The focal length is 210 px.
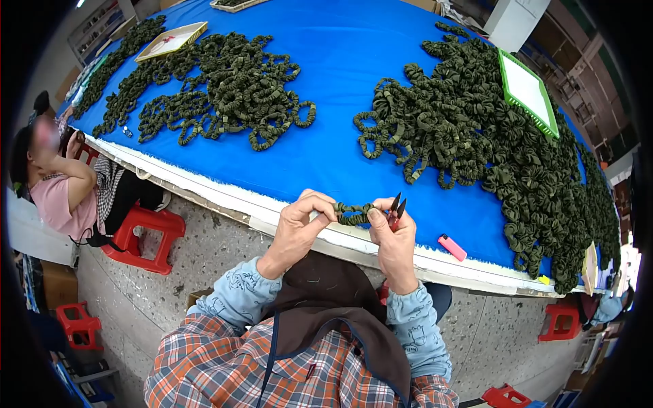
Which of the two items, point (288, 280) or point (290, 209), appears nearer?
point (290, 209)

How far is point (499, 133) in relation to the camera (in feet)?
1.498

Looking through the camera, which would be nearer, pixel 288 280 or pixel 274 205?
pixel 274 205

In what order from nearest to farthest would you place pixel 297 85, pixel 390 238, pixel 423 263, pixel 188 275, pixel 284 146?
pixel 390 238 < pixel 423 263 < pixel 284 146 < pixel 297 85 < pixel 188 275

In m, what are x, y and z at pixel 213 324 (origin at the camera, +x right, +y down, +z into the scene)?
(-0.177, 0.194, 0.246)

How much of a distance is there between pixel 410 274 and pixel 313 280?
0.978 ft

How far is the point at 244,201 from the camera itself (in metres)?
0.396

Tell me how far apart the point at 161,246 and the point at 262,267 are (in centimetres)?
113.0

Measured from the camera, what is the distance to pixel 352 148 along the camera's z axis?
45.0 centimetres

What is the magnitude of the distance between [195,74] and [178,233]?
3.216ft

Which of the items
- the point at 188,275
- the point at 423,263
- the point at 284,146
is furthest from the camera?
the point at 188,275

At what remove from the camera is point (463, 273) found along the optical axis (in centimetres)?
36.8

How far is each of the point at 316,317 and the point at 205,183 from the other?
354 mm

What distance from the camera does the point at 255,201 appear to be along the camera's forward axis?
0.396 m

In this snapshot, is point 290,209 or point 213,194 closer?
point 290,209

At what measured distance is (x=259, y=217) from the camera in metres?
0.386

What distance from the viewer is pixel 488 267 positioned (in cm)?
37.3

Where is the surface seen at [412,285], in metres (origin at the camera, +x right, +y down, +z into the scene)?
(0.126, 0.128, 0.275)

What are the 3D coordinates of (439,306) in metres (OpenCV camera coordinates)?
(0.349, 0.333, 0.523)

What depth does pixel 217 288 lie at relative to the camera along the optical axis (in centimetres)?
30.0

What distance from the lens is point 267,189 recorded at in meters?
0.406

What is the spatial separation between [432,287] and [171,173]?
762mm

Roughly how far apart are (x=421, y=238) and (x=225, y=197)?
16.07 inches
